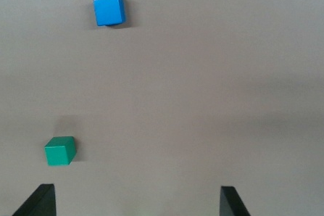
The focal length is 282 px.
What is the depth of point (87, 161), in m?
0.668
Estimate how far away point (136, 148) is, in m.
0.653
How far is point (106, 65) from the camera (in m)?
0.604
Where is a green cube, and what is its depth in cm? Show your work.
Position in the image: (60, 151)
Endpoints: (45, 152), (76, 150)
Apparent span = √((76 - 45)² + (152 - 150)²) = 31 px
True span ≈ 6.9 cm
Distance from the camera = focal length × true span / apparent span = 282 × 6.9 / 31 = 62.8 cm
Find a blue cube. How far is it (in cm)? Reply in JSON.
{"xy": [109, 11], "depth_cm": 52.7}
